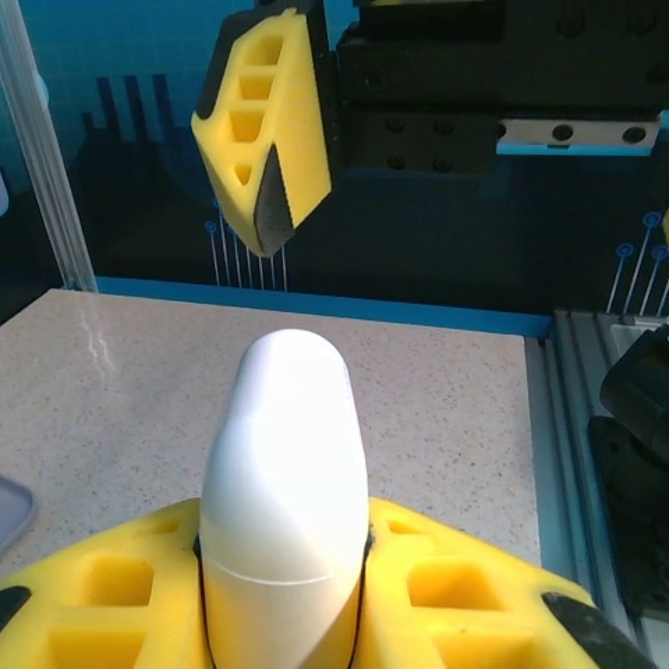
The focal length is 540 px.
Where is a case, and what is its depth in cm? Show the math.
Pixel: (285, 473)
Edges: (202, 498), (367, 498)
Apparent size = 367 − 202 = 165 px
Actual size ≈ 2.0 cm
Distance = focal length × actual size / apparent size = 540 × 2.0 / 165 = 6.5 cm
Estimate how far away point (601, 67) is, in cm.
14.6
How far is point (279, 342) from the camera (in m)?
0.087
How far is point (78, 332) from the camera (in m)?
0.743
